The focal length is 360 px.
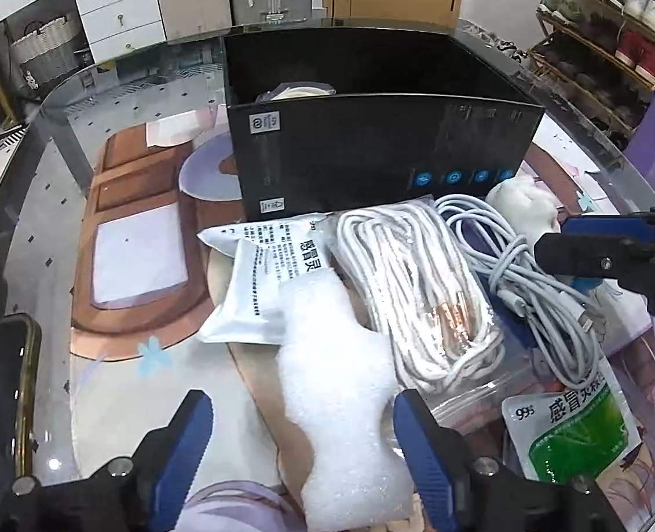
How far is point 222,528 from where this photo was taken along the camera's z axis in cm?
10.4

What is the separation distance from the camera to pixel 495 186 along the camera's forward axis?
212mm

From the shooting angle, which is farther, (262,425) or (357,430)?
(262,425)

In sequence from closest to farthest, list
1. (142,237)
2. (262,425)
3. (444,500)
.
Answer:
(444,500), (262,425), (142,237)

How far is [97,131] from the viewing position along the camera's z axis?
1.004 feet

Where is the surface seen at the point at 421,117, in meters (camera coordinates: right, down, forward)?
(0.046, -0.072, 0.157)

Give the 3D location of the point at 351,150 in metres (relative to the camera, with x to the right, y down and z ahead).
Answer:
(0.012, -0.056, 0.164)

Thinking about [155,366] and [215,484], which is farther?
[155,366]

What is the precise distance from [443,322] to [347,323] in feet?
0.143

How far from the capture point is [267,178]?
164 mm

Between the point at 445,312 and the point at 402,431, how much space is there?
6.1 centimetres

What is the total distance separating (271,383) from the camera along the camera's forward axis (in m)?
0.141

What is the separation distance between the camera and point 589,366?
0.132 metres

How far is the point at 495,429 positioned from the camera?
0.133 m

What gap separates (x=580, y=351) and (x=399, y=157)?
0.431 ft

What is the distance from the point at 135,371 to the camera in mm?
139

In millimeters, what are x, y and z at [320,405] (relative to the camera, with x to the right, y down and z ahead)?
(-2, 45, 110)

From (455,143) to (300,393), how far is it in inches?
5.82

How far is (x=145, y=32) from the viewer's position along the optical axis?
1.149 metres

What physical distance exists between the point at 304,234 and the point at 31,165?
33.1 cm

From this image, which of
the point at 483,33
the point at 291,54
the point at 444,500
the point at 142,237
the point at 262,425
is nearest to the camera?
the point at 444,500

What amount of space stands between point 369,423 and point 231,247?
0.105m

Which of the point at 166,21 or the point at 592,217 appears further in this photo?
the point at 166,21
